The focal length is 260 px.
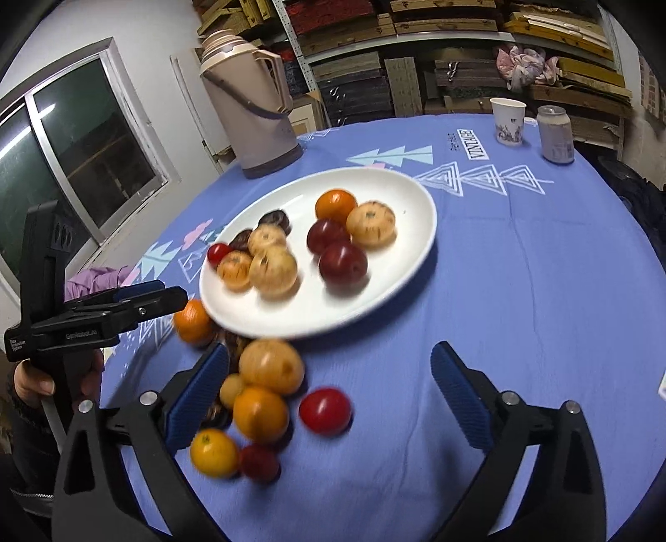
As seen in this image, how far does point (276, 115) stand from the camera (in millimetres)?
465

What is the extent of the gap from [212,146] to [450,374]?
1793 mm

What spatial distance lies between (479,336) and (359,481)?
0.127 metres

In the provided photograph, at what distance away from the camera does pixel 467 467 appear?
0.100 m

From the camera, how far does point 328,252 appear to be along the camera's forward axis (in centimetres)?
20.4

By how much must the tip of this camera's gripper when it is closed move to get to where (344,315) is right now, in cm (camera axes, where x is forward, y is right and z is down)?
(3.6, 0.9, -1.0)

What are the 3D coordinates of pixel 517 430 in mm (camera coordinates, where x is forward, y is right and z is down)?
(49, 55, 46)

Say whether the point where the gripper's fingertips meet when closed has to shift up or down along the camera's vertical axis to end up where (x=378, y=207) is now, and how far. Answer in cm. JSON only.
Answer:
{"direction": "up", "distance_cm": 10.1}

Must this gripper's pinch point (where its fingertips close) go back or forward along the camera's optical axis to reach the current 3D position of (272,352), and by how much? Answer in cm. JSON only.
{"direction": "forward", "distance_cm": 2.7}

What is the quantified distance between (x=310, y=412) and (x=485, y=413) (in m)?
0.102

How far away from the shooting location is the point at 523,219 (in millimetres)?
216

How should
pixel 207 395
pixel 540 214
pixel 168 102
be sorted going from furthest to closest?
pixel 168 102 > pixel 540 214 > pixel 207 395

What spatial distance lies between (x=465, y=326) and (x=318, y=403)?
0.117m

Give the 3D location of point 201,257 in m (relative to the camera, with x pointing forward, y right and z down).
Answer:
(0.367, -0.200, -0.027)

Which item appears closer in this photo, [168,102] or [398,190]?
[398,190]

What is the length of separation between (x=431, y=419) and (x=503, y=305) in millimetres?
103

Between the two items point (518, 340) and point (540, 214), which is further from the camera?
point (540, 214)

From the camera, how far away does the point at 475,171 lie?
1.009 feet

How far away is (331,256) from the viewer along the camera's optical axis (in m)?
0.200

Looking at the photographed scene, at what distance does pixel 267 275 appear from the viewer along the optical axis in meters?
0.213

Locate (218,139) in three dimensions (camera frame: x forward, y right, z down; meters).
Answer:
(1.439, -0.745, -0.915)

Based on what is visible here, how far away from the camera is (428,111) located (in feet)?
3.624

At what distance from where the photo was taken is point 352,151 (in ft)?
1.579

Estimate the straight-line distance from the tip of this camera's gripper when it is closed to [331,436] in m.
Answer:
0.070

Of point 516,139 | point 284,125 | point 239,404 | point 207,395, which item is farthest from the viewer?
point 284,125

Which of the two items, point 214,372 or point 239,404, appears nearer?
point 214,372

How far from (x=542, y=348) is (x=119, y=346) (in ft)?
1.618
